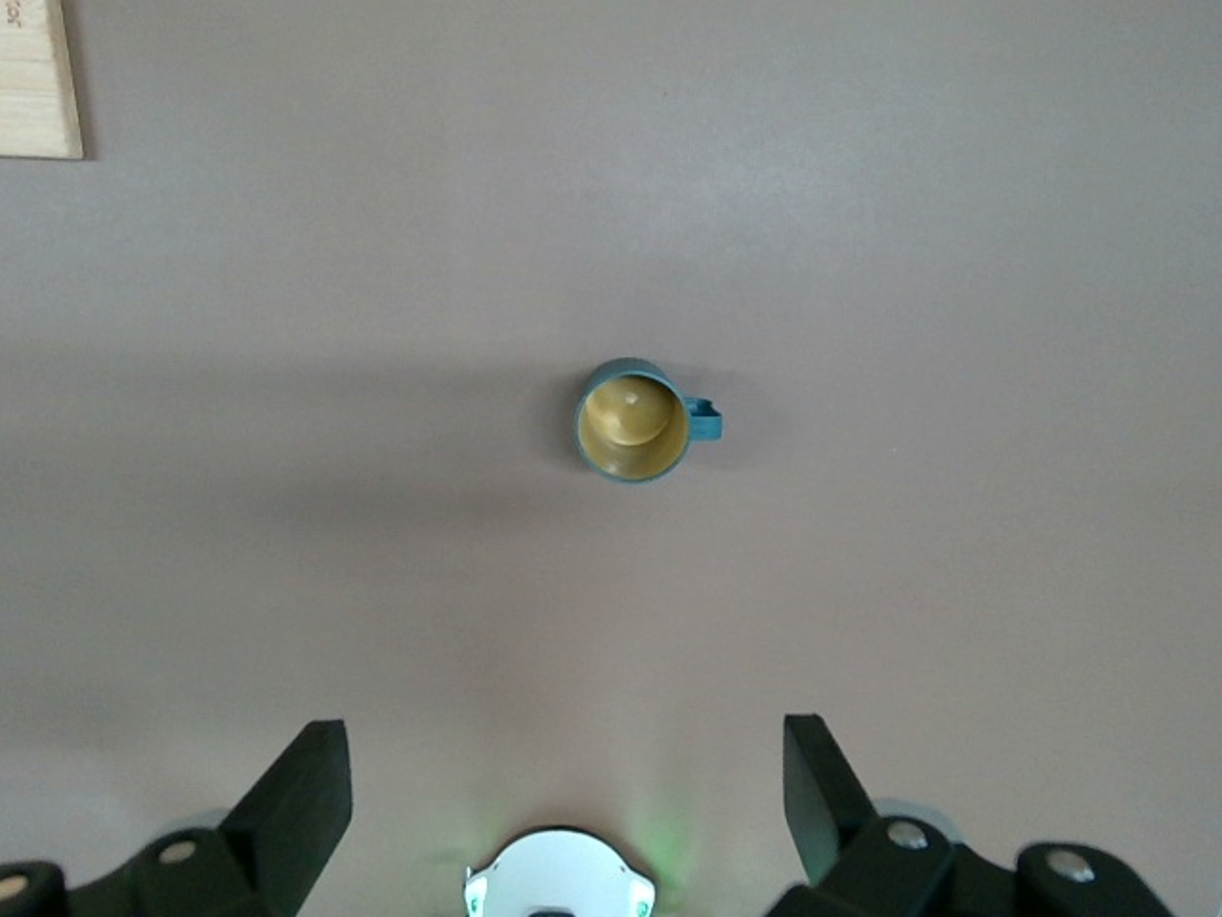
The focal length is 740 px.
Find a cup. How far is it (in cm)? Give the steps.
Pixel: (638, 425)
Edges: (608, 476), (671, 383)
Span in the image = √((671 - 608)² + (476 - 383)²) = 112 px
True span ≈ 9.2 cm
Distance from the camera = focal length · true span / span in the image = 740 · 9.2 / 112 = 60.8 cm
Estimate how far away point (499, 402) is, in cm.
60.8
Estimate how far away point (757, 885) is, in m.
0.742
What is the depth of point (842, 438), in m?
0.614
